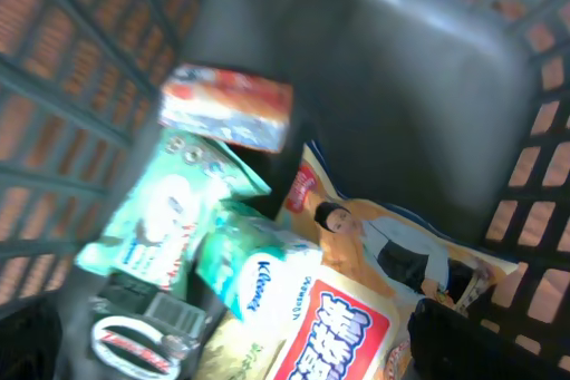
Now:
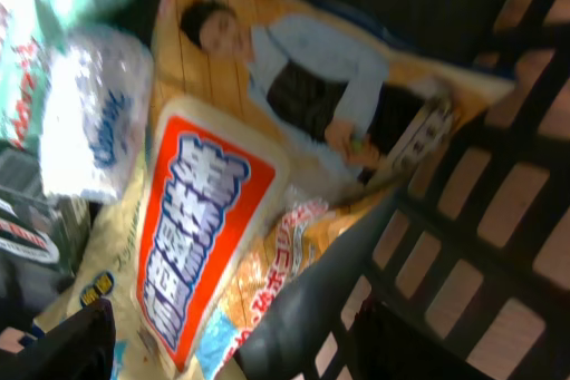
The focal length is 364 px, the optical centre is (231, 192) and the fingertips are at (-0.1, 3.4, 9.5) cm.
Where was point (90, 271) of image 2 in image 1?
out of view
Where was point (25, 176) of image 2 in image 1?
[173, 313]
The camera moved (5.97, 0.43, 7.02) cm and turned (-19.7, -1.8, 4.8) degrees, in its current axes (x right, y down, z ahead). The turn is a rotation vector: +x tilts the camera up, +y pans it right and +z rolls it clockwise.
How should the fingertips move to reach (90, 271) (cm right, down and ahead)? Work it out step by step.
Match in image 1: out of view, so can't triangulate
Depth ≈ 17.2 cm
Right of the camera = (x - centre x) × depth / focal length = (90 - 231) × 17.2 / 364 = -6.7 cm
Down from the camera = (y - centre y) × depth / focal length = (271 - 192) × 17.2 / 364 = 3.7 cm
Offset = (right, down, depth) - fingertips = (-6.7, 3.7, 17.2) - (-0.1, 3.4, 9.5) = (-6.6, 0.3, 7.7) cm
Between the fingers? no
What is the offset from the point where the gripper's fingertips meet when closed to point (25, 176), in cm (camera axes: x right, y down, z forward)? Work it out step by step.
Match in image 1: (173, 313)
Lens distortion: small
With the camera's turn undone = (173, 313) rotated by (19.7, 1.8, -4.8) degrees = (192, 187)
Disparity in x = 192 - 25 = 167 px
Pixels from centre = 192 - 231 = -39 px
Depth = (focal length × move right - pixels from centre × move ahead) / disparity = (364 × 5.97 - (-39) × 7.02) / 167 = (2173.08 - (-273.78)) / 167 = 2446.86 / 167 = 14.7 cm
Right of the camera = (x - centre x) × depth / focal length = (25 - 231) × 14.7 / 364 = -8.3 cm
Down from the camera = (y - centre y) × depth / focal length = (176 - 192) × 14.7 / 364 = -0.6 cm
Offset = (right, down, depth) - fingertips = (-8.3, -0.6, 14.7) - (-0.1, 3.4, 9.5) = (-8.2, -4.0, 5.2) cm
Between the fingers? no
